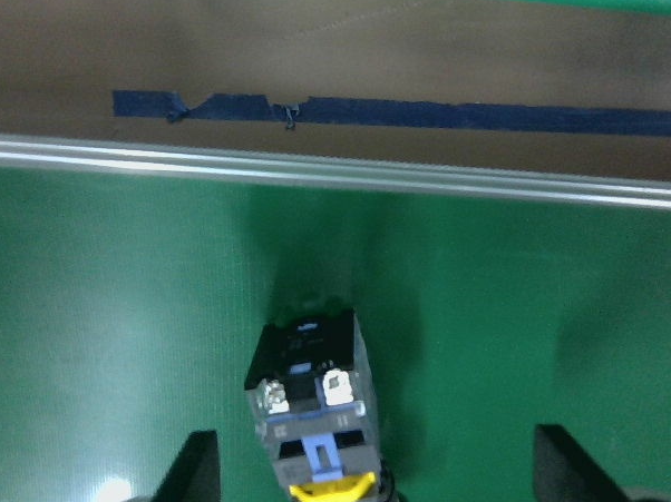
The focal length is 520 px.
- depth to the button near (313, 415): 14 centimetres
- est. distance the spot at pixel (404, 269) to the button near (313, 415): 5 centimetres
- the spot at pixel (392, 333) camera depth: 16 centimetres
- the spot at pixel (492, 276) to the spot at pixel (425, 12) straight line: 10 centimetres
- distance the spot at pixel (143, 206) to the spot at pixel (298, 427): 7 centimetres
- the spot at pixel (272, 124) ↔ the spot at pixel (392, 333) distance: 10 centimetres
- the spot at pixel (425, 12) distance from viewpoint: 19 centimetres
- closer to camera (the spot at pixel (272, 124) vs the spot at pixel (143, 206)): the spot at pixel (143, 206)
